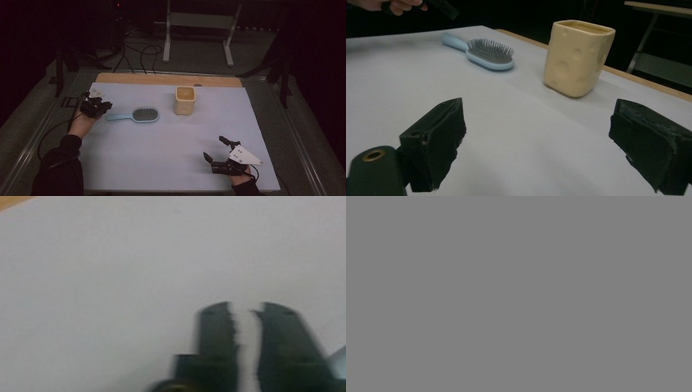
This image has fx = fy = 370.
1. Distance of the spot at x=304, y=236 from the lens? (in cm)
21.2 centimetres.
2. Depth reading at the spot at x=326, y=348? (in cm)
17.2 centimetres.
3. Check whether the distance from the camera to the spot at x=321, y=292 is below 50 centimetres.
Yep.
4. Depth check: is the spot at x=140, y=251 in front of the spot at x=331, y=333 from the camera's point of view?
Nope.
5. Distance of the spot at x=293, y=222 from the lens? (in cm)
21.9 centimetres.
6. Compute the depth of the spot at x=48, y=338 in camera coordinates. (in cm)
20.0 centimetres.
